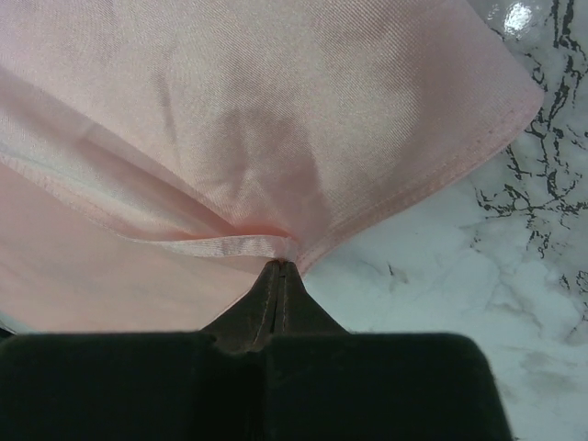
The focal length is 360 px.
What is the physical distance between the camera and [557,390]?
0.192 metres

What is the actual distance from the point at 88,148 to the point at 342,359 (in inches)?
6.08

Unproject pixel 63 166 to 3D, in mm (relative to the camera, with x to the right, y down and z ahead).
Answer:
(-99, -24, 153)

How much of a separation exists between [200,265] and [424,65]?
5.28 inches

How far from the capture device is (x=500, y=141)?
112 millimetres

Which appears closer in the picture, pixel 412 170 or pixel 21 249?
pixel 412 170

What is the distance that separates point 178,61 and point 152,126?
0.029 metres

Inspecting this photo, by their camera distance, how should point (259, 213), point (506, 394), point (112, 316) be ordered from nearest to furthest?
point (259, 213) → point (506, 394) → point (112, 316)

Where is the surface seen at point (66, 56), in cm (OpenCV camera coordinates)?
(-8.2, -5.9, 12.6)

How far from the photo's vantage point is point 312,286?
0.176 m

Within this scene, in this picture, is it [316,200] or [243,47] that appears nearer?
[243,47]

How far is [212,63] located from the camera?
0.384ft

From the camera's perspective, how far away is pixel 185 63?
11.9 cm

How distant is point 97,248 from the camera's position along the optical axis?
0.190 metres

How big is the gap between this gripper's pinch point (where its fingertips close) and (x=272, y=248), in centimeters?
1.2

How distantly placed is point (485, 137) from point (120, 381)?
0.118m

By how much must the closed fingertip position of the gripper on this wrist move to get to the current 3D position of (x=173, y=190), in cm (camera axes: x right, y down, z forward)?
(-4.7, -3.3, 0.6)

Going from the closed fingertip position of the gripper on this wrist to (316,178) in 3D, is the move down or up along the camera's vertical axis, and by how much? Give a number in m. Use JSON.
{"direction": "up", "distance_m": 0.036}

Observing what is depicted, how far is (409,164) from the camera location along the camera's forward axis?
0.125 meters

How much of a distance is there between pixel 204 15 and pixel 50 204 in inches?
4.98

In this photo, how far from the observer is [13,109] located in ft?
0.466

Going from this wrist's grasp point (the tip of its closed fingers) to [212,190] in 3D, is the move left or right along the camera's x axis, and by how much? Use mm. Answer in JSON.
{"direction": "left", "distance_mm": 29}

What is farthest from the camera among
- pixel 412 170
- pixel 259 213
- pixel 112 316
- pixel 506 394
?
pixel 112 316

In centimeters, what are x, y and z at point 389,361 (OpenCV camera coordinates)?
(0.8, 1.2, 3.2)

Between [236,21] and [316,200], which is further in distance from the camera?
[316,200]

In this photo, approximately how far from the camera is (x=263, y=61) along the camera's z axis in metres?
0.114

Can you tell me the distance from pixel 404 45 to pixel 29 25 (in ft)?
0.407
